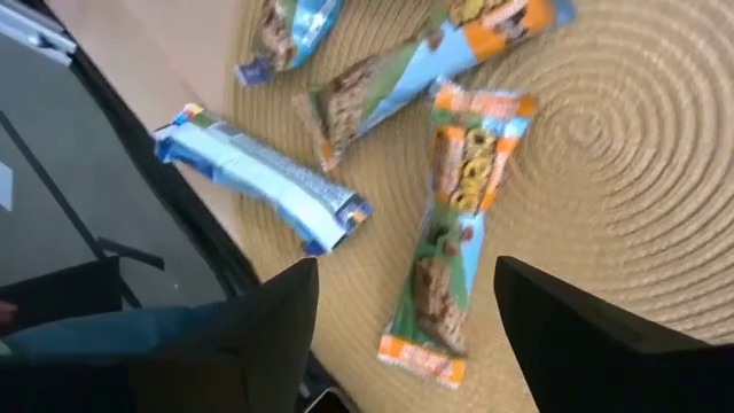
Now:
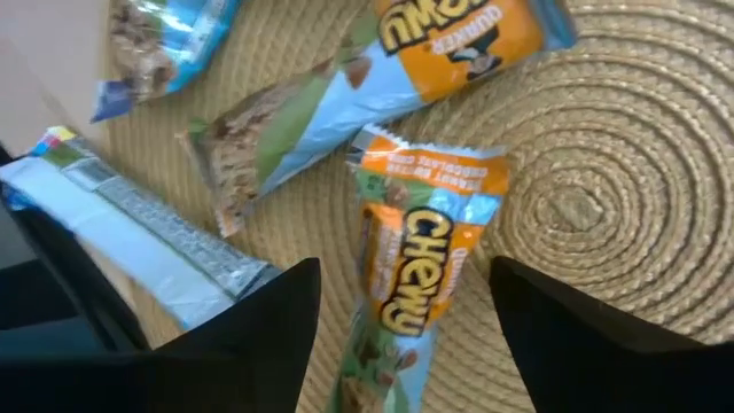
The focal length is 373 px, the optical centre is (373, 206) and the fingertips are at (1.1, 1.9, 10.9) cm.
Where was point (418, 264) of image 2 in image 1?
[475, 162]
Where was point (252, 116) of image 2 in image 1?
[363, 73]
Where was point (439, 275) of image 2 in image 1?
[489, 170]
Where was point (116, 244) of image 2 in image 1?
[251, 174]
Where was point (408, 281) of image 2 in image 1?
[468, 175]
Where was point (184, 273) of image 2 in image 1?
[299, 195]
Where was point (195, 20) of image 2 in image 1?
[314, 16]
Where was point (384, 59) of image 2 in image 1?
[452, 31]
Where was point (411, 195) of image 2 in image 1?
[469, 120]
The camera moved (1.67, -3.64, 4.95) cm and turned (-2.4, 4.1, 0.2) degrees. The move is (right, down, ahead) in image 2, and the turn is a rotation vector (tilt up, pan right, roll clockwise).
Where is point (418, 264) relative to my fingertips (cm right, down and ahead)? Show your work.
Match in image 1: (475, 162)
Lens distortion: small
Corrected for the turn = (475, 162) rotated by (2.4, -4.1, -0.2) degrees = (447, 147)
Shift in y = 147 - 264 = -117 px
Pixels from centre = 147 - 206 = -59 px
Depth = (focal length * move down - pixels from centre * move ahead) / shift = (373 * (-3.64) - (-59) * 4.95) / (-117) = (-1357.72 - (-292.05)) / (-117) = -1065.67 / (-117) = 9.1 cm
Right of the camera = (x - centre x) * depth / focal length = (418 - 373) * 9.1 / 373 = 1.1 cm
Down from the camera = (y - centre y) * depth / focal length = (264 - 206) * 9.1 / 373 = 1.4 cm
Offset = (right, down, depth) - fingertips = (1.1, 1.4, 9.1) - (1.1, 1.9, 10.9) = (0.0, -0.5, -1.8) cm
Between the fingers? maybe
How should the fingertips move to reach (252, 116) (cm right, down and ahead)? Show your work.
Match in image 1: (363, 73)
Lens distortion: small
Corrected for the turn = (363, 73) rotated by (2.4, -4.1, -0.2) degrees = (335, 55)
Shift in x = 335 - 252 = 83 px
Pixels from centre = 335 - 373 = -38 px
Depth = (focal length * move right - pixels from centre * move ahead) / shift = (373 * 1.67 - (-38) * 4.95) / 83 = (622.91 - (-188.1)) / 83 = 811.01 / 83 = 9.8 cm
Right of the camera = (x - centre x) * depth / focal length = (252 - 373) * 9.8 / 373 = -3.2 cm
Down from the camera = (y - centre y) * depth / focal length = (116 - 206) * 9.8 / 373 = -2.4 cm
Offset = (right, down, depth) - fingertips = (-3.2, -2.4, 9.8) - (1.1, 1.9, 10.9) = (-4.3, -4.3, -1.1) cm
Between the fingers? no
